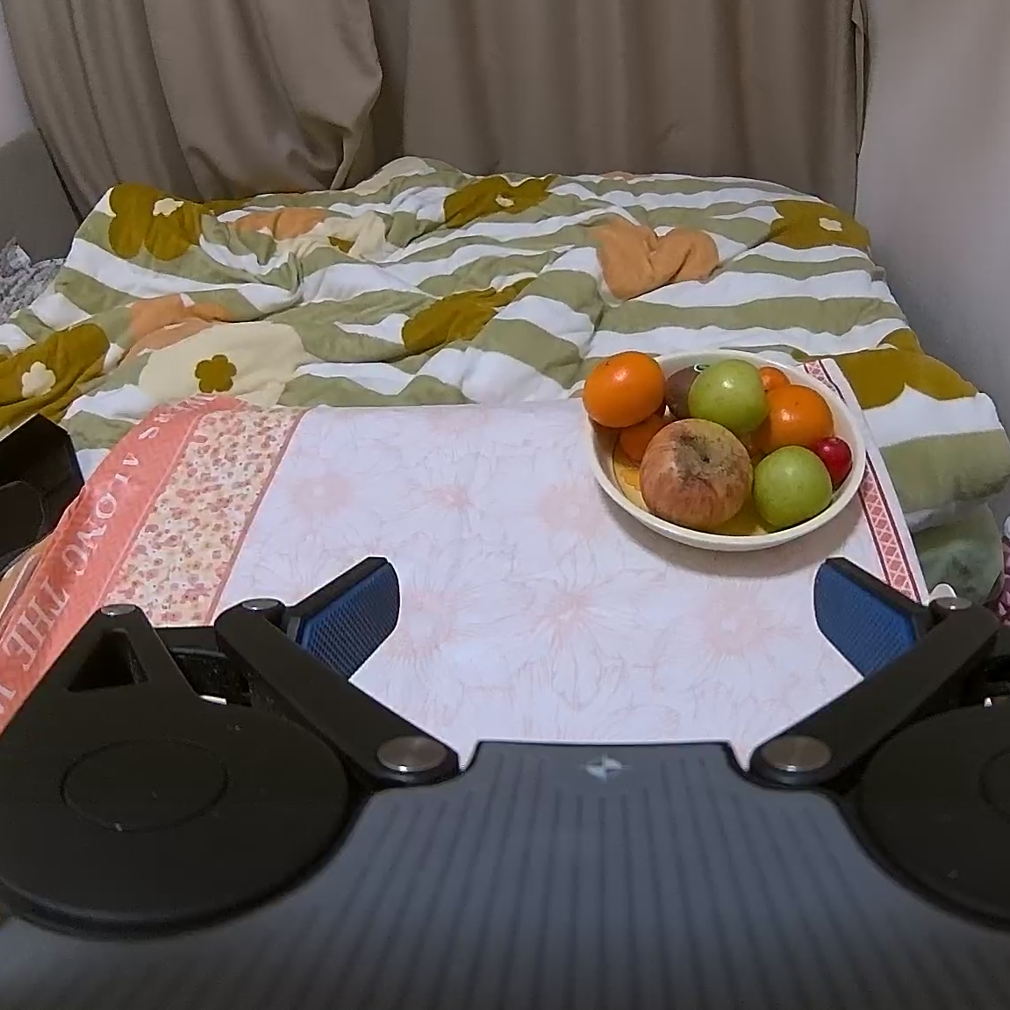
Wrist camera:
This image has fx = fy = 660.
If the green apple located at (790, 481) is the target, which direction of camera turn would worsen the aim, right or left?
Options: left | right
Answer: left
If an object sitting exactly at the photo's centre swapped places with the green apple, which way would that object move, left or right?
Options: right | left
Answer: right
